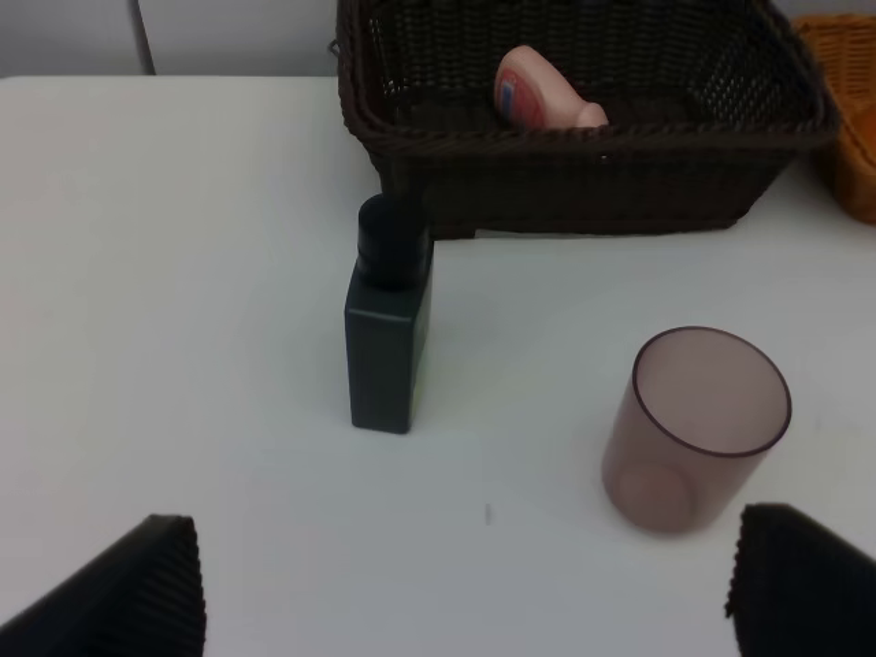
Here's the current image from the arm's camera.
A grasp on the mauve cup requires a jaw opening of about 68 mm.
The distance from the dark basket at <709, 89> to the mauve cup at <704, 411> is 332 mm.
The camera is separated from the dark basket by 642 mm.
